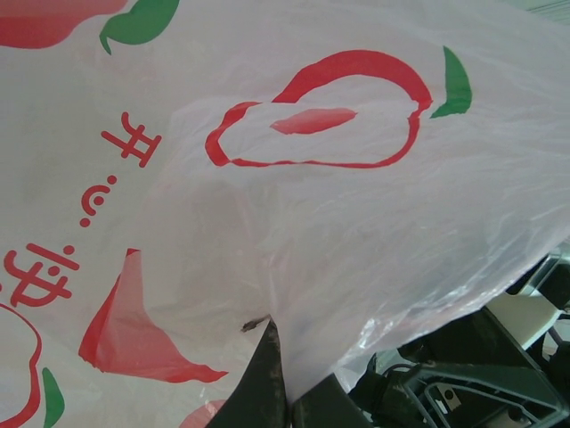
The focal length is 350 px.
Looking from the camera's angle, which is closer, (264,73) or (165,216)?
(165,216)

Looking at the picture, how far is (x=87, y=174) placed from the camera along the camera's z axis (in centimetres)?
18.8

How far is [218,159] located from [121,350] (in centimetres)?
11.2

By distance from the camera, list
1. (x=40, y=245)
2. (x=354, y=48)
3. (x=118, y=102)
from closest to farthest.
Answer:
(x=40, y=245), (x=118, y=102), (x=354, y=48)

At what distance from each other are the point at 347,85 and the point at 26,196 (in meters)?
0.189

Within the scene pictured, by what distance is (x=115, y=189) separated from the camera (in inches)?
7.53

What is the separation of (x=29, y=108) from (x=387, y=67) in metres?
0.205

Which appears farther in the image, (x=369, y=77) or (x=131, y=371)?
(x=369, y=77)

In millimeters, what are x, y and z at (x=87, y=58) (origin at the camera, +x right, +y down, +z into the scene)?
(-107, -85, 190)

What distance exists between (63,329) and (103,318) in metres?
0.020

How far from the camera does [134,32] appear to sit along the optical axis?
19.5 cm

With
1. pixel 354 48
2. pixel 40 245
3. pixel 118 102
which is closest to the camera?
pixel 40 245

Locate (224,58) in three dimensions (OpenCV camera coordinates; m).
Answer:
(-0.034, -0.092, 0.207)

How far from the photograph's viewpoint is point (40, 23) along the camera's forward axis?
177mm

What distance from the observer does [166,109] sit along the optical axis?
201 millimetres

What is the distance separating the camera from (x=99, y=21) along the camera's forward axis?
189mm

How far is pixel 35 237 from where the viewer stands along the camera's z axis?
173 millimetres

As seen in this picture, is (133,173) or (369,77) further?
(369,77)

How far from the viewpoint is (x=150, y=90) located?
0.657 feet

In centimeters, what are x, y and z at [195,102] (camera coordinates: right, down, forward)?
(-5.1, -6.5, 20.5)

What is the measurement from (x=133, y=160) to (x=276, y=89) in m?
0.094

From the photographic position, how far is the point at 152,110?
0.199 meters

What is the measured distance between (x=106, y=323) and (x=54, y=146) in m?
0.097
